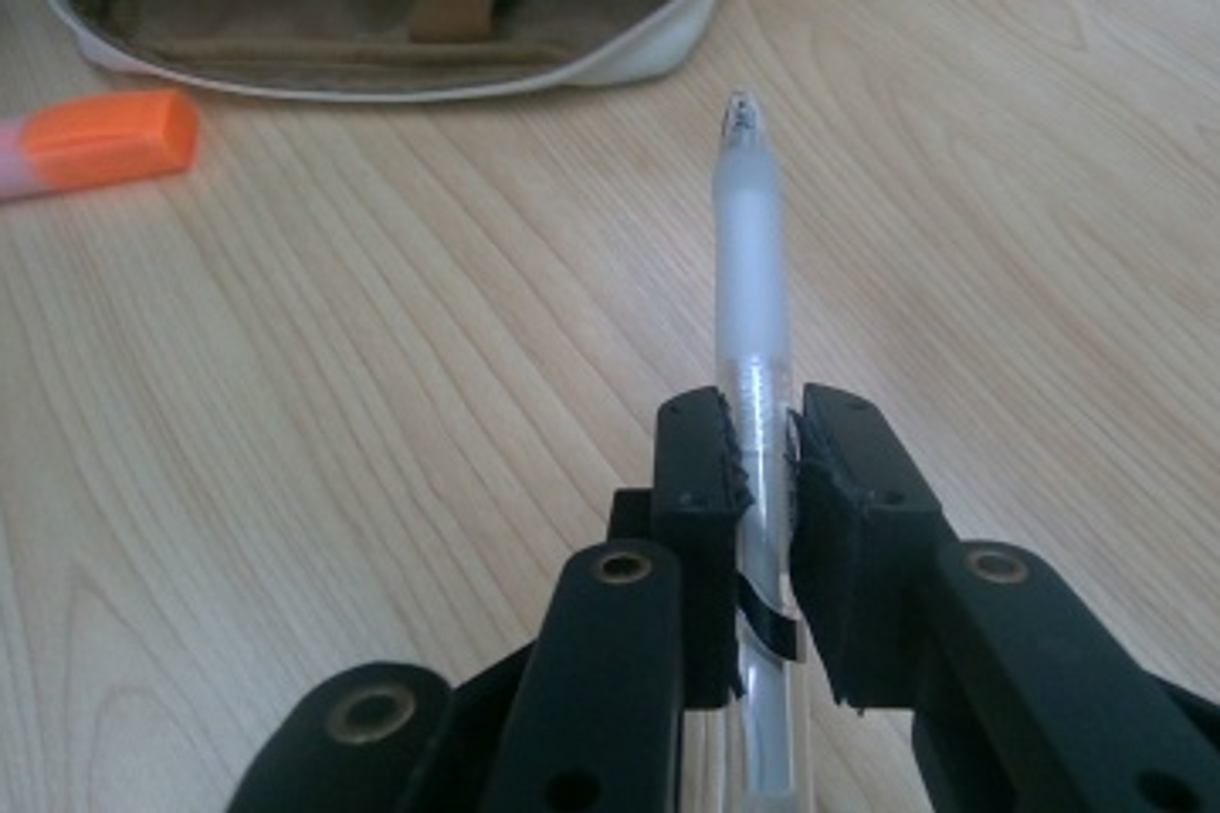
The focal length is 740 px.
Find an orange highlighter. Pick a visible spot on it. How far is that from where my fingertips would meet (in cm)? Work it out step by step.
Where the fingertips would meet: pixel (755, 448), depth ≈ 11.2 cm
Orange highlighter: pixel (113, 137), depth ≈ 20.4 cm
Ahead = object depth - fingertip depth = 20.4 - 11.2 = 9.2 cm
Right of the fingertips ≈ -17.1 cm
Down from the fingertips ≈ -8.1 cm
Straight-line distance = √(ahead² + right² + down²) = √(9.2² + (-17.1)² + (-8.1)²) = 21.0 cm
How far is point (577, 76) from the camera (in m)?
0.204
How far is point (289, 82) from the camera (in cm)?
21.9
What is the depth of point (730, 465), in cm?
8.1
